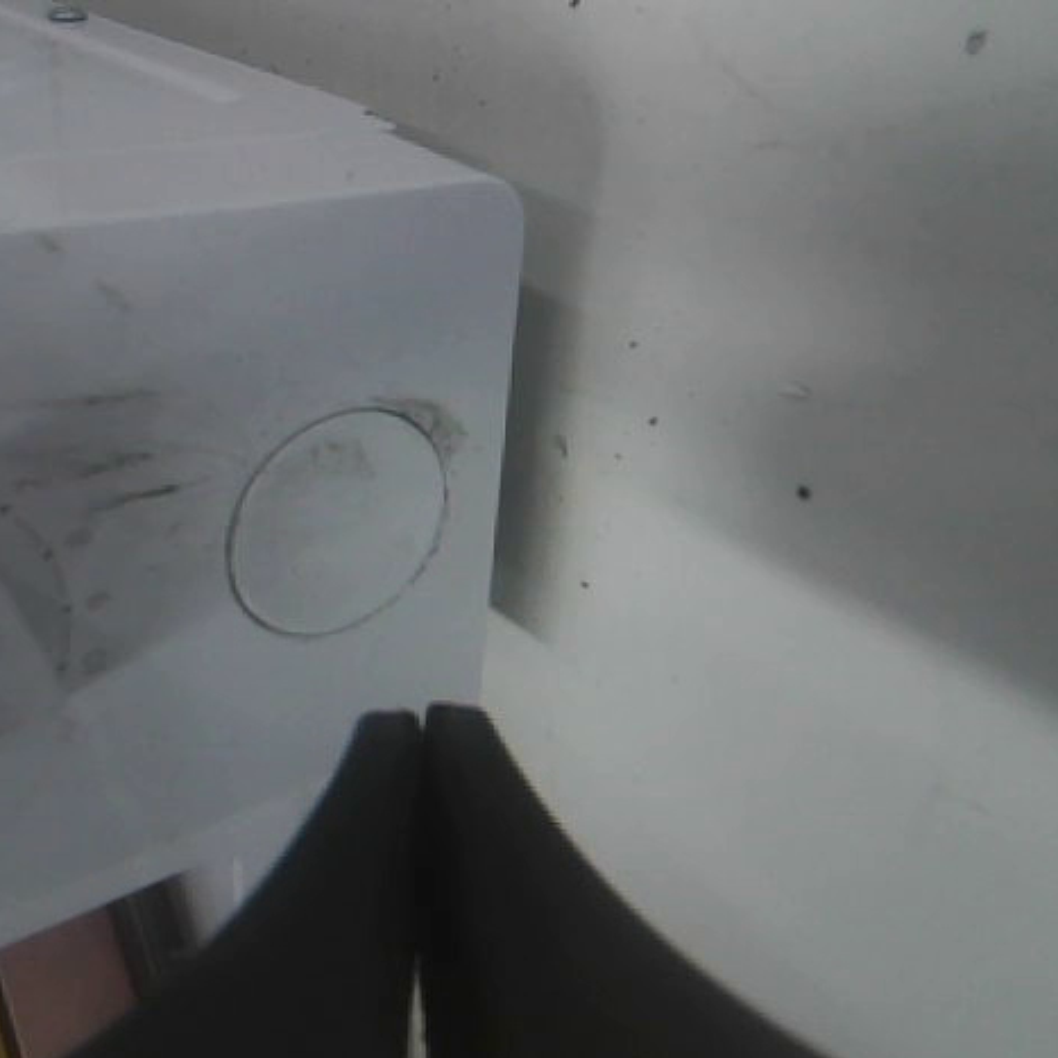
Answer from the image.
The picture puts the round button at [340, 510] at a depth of 15.6 cm.
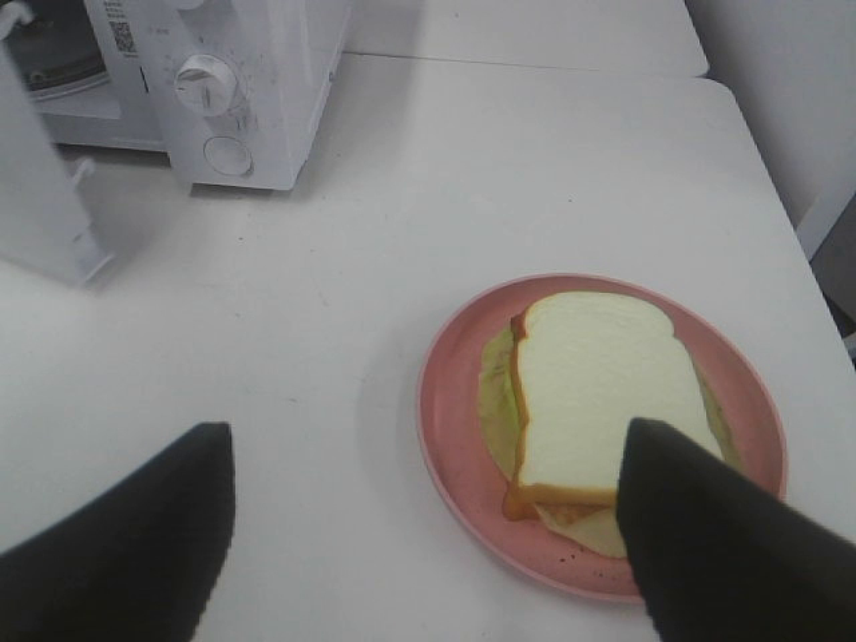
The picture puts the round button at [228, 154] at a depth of 50.1 cm.
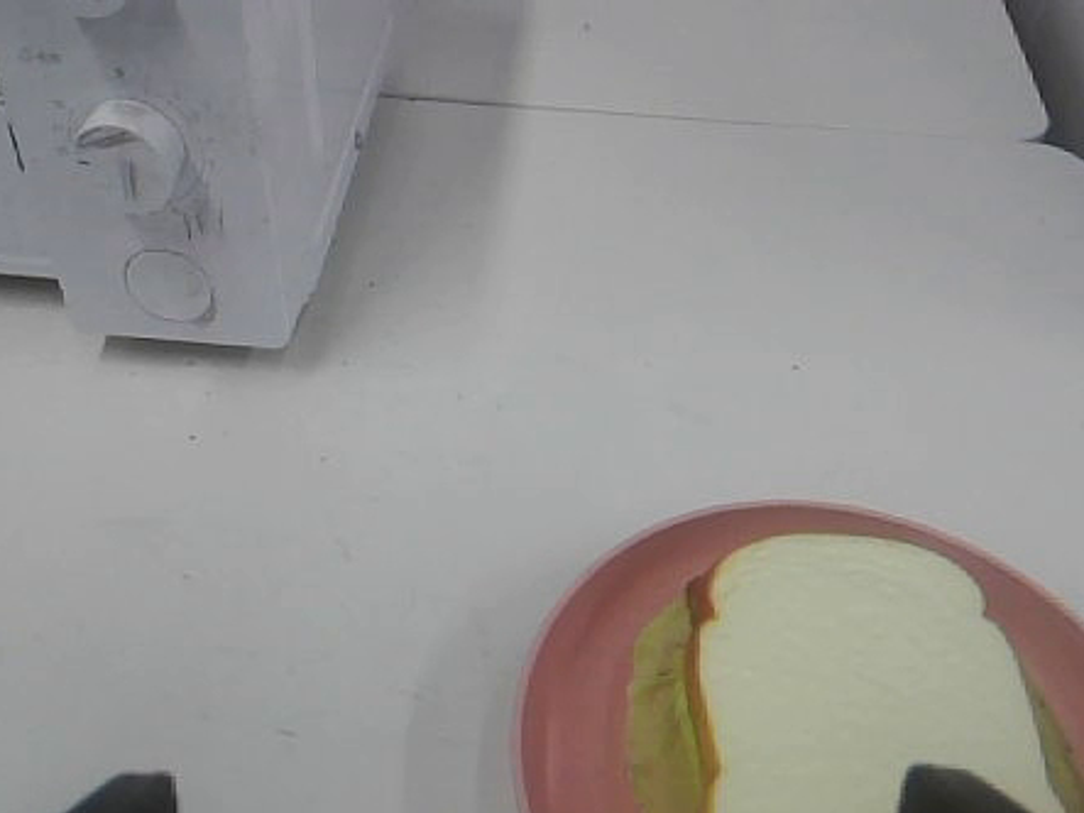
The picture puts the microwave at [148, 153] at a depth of 43.8 cm.
